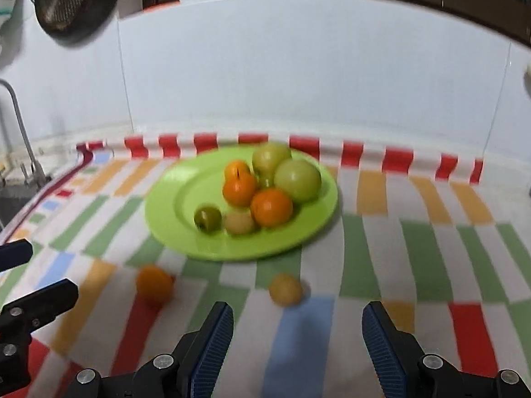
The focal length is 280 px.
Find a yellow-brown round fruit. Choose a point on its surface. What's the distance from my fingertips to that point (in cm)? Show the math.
Where the fingertips would meet: pixel (300, 308), depth ≈ 12.9 cm
Yellow-brown round fruit: pixel (284, 289), depth ≈ 20.4 cm
Ahead = object depth - fingertip depth = 20.4 - 12.9 = 7.5 cm
Right of the fingertips ≈ -1.1 cm
Down from the fingertips ≈ 0.6 cm
Distance = √(ahead² + right² + down²) = √(7.5² + (-1.1)² + 0.6²) = 7.6 cm
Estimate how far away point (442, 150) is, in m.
0.36
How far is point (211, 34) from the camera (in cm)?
30.1
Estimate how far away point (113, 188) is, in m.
0.34
